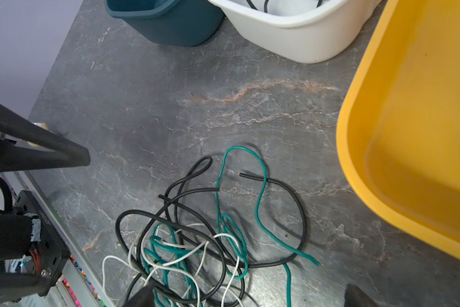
Suppose a robot drags the yellow bin located at <448, 124> a little to the left. Relative to the image, is that away from the centre or toward the centre?

Toward the centre.

Sorting the image centre and the yellow bin located at <448, 124> by x ascending, which comes first, the object or the centre?

The centre.

